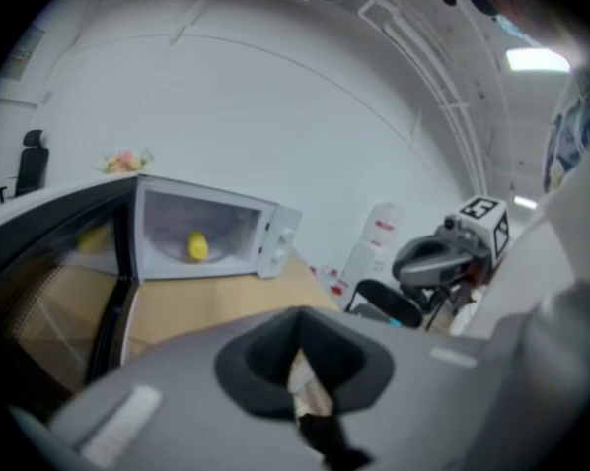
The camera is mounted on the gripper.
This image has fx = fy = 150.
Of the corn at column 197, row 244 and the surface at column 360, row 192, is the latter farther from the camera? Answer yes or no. Yes
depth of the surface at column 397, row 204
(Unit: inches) Approx. 60.8 in
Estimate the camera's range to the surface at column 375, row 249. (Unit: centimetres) Approx. 132.0 cm
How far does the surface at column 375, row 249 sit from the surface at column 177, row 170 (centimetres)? Approx. 178.8 cm
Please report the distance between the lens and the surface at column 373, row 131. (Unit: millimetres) Approx. 1166 mm
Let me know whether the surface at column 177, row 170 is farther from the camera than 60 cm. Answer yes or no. Yes
